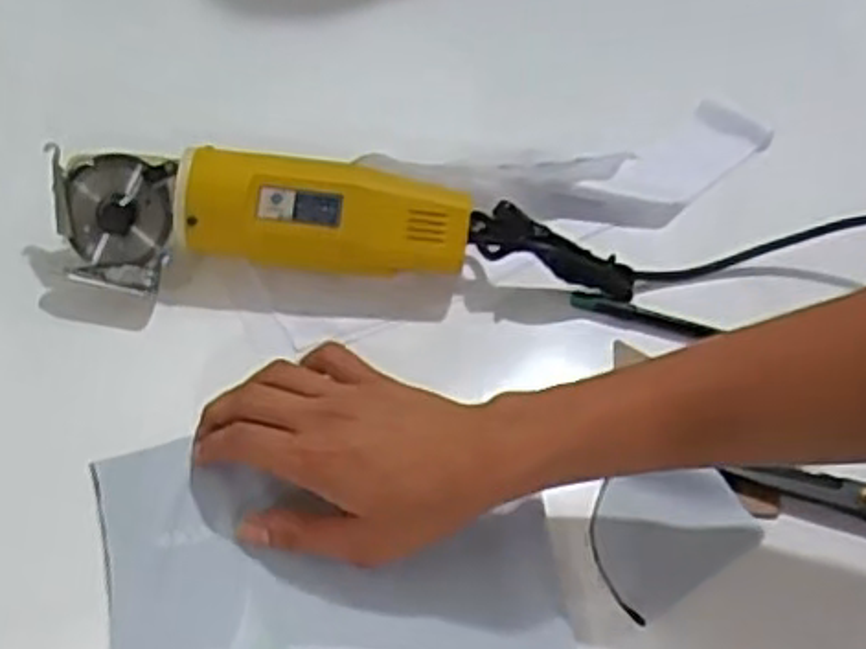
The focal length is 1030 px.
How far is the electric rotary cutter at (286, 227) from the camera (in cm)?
61.1
